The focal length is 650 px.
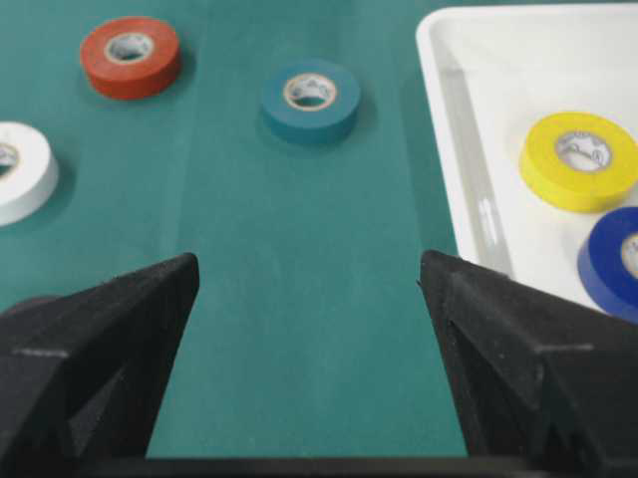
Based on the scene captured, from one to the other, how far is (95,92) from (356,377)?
0.296 metres

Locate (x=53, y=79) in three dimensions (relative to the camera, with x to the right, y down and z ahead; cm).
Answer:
(-20.0, -12.9, 49.4)

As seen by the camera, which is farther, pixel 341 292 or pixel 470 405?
pixel 341 292

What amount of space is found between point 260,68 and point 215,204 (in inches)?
5.34

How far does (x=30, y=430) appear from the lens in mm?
83

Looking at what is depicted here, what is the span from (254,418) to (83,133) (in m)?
0.247

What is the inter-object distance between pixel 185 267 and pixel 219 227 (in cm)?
27.1

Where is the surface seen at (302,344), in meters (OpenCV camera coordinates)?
(-0.007, 0.054, 0.367)

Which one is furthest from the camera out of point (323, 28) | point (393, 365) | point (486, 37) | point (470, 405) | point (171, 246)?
point (323, 28)

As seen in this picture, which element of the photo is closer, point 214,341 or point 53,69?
point 214,341

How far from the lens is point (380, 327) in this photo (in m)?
0.373

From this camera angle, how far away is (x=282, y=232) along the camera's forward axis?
411 millimetres

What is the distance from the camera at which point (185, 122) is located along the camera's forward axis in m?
0.466

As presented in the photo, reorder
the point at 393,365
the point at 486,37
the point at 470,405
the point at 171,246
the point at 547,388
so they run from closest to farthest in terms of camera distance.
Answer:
1. the point at 547,388
2. the point at 470,405
3. the point at 393,365
4. the point at 171,246
5. the point at 486,37

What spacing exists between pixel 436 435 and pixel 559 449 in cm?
26.5

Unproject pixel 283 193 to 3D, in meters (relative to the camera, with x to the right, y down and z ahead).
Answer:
(-0.021, -0.036, 0.429)

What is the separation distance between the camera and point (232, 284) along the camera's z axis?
0.389 m

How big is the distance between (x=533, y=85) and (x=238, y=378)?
0.311m

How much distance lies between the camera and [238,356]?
363 mm

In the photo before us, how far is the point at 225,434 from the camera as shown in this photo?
13.31 inches

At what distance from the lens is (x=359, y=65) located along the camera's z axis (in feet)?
1.641

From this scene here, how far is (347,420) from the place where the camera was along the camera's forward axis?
342mm

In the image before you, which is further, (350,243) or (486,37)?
(486,37)
